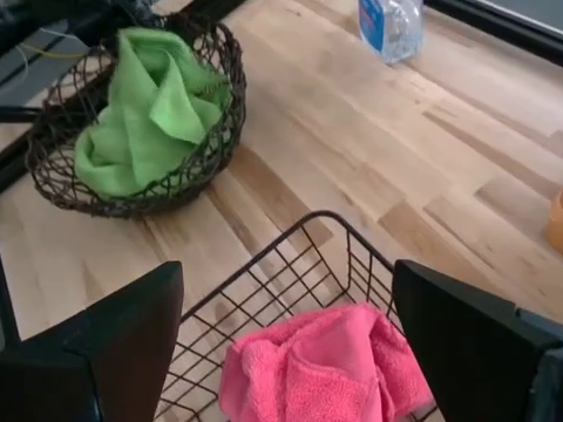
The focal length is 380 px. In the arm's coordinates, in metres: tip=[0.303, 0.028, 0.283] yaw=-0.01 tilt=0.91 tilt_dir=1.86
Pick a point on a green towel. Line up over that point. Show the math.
Green towel: pixel (160, 116)
Where the gripper would land: (375, 364)
Error right in the picture: about -0.192 m
Error up in the picture: about 0.261 m
Picture right, in the arm's axes = (cos(yaw), sin(yaw)) = (cos(-0.01), sin(-0.01)) = (1.000, -0.010)
Picture up, in the arm's axes = (-sin(yaw), cos(yaw)) = (0.010, 1.000)
Move = error right * picture right + error up * picture up = -0.192 * (1.000, -0.010) + 0.261 * (0.010, 1.000) = (-0.189, 0.263) m
New position = tip + move = (0.303, 0.028) + (-0.189, 0.263) = (0.114, 0.291) m
Length of the move = sqrt((-0.189)^2 + 0.263^2) = 0.324 m
Lined up already (within 0.02 m)? 0.324 >= 0.02, so no
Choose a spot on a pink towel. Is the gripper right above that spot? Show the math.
Pink towel: pixel (324, 368)
Where the gripper would land: (375, 364)
Error right in the picture: about -0.038 m
Error up in the picture: about -0.002 m
Picture right, in the arm's axes = (cos(yaw), sin(yaw)) = (cos(-0.01), sin(-0.01)) = (1.000, -0.010)
Picture up, in the arm's axes = (-sin(yaw), cos(yaw)) = (0.010, 1.000)
Move = error right * picture right + error up * picture up = -0.038 * (1.000, -0.010) + (-0.002) * (0.010, 1.000) = (-0.038, -0.002) m
New position = tip + move = (0.303, 0.028) + (-0.038, -0.002) = (0.265, 0.026) m
Length of the move = sqrt((-0.038)^2 + (-0.002)^2) = 0.038 m
Lined up (within 0.02 m)? 0.038 >= 0.02, so no
